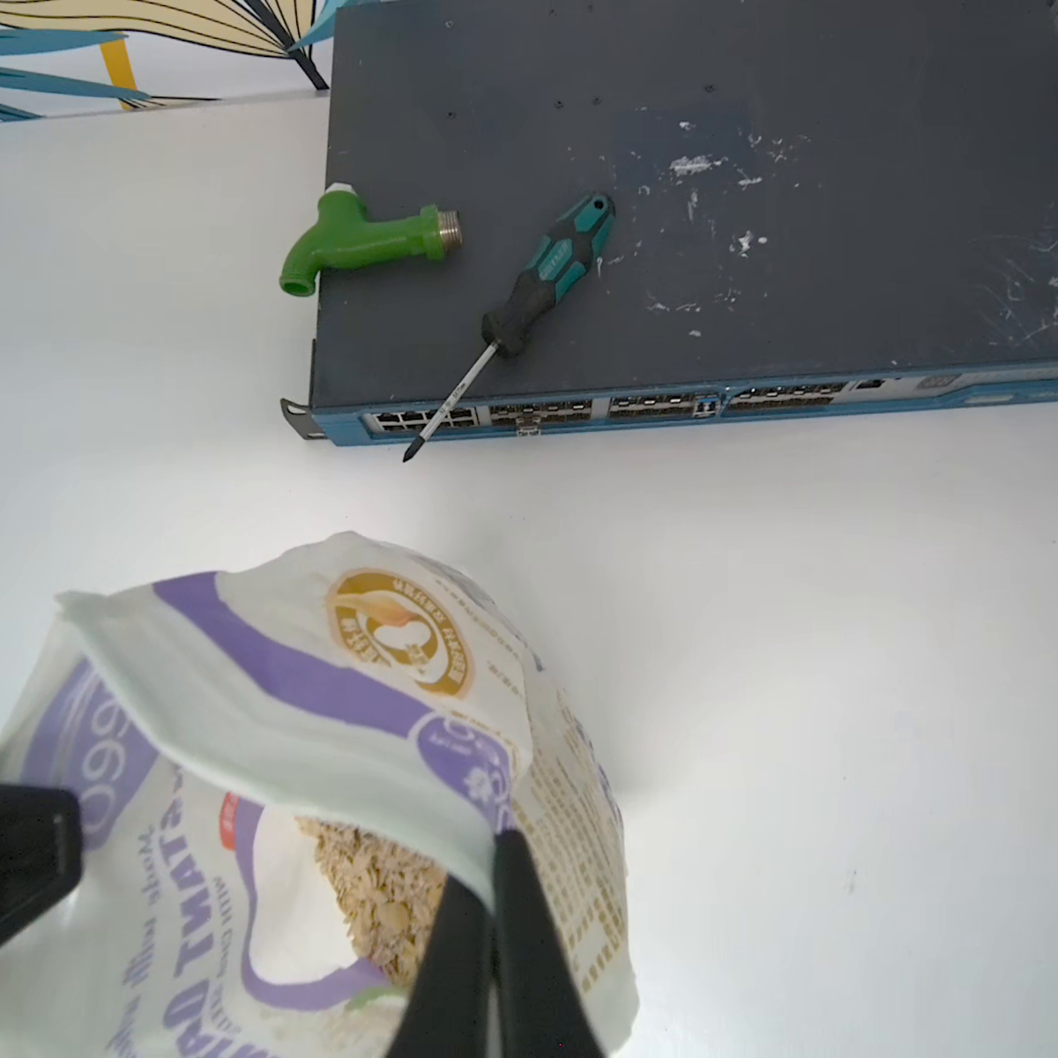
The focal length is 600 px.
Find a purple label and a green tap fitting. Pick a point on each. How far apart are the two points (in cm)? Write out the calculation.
Purple label: pixel (87, 751), depth ≈ 10.5 cm
Green tap fitting: pixel (346, 240), depth ≈ 33.8 cm
Offset in the image plane ≈ 18.7 cm
Depth offset = 33.8 − 10.5 = 23.3 cm
Total distance = √(offset in the image plane² + depth offset²) = √(18.7² + 23.3²) = 29.9 cm
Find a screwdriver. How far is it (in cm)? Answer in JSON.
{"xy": [569, 251], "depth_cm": 31.3}
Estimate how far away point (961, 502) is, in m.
0.33
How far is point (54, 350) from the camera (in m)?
0.42
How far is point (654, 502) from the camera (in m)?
0.35
